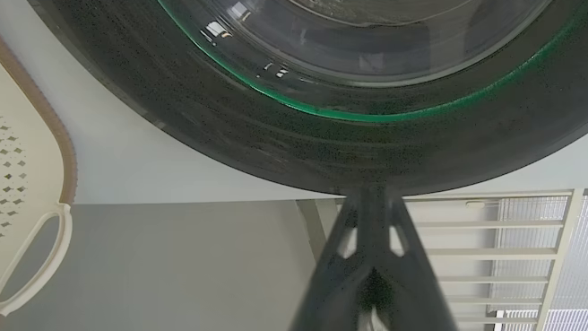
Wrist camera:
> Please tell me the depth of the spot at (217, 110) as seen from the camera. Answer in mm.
~368 mm.
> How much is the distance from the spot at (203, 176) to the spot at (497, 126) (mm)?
~306 mm.
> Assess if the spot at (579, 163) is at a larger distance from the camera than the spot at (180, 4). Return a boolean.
True
